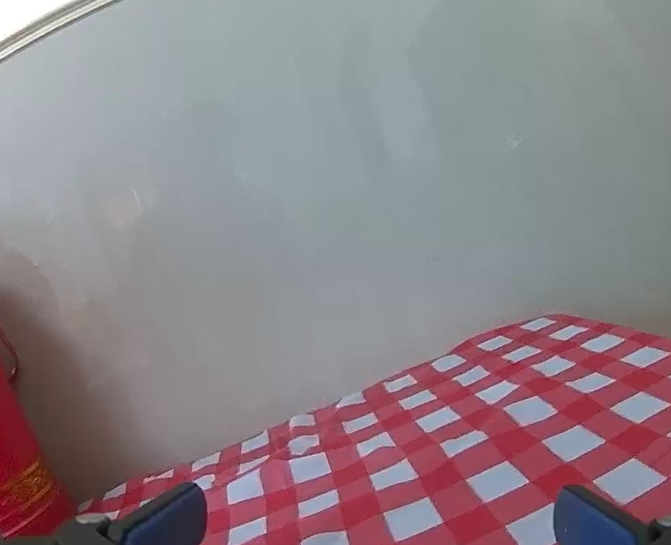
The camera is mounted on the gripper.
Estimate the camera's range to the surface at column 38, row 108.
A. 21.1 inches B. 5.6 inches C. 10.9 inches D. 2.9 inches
A. 21.1 inches
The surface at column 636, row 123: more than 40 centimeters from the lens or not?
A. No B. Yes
B. Yes
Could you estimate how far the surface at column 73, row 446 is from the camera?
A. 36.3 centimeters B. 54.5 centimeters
B. 54.5 centimeters
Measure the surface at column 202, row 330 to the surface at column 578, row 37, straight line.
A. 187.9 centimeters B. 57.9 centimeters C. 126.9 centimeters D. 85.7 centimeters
B. 57.9 centimeters
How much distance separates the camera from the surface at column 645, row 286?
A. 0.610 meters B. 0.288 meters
A. 0.610 meters
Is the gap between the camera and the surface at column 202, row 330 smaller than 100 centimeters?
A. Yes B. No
A. Yes
